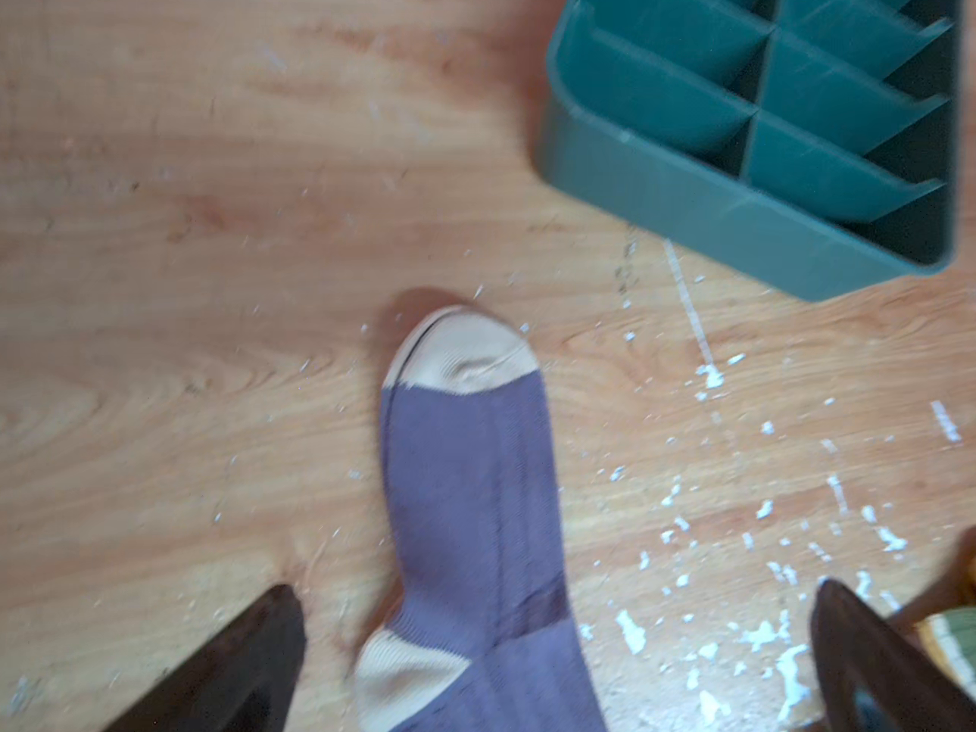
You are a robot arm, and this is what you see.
(1) I'm trying to figure out the layout here. Is the dark green divided tray at x=754, y=59 on the left or the right of the purple sock at x=472, y=680 in the photo?
Options: right | left
Solution: right
(2) I need the gripper to get away from the dark green divided tray at x=754, y=59. In the image, should it go down or up?
Options: down | up
Solution: down
(3) In the frame, which way do you look from the purple sock at x=472, y=680 to find the dark green divided tray at x=754, y=59: down or up?
Options: down | up
Solution: up
